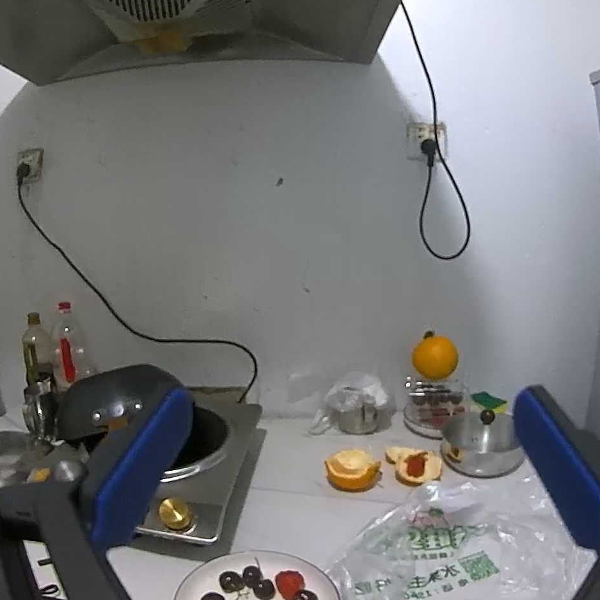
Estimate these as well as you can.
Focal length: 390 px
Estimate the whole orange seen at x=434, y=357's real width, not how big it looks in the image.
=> roughly 9.4 cm
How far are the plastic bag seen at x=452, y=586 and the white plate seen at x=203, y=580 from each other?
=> roughly 30.2 cm
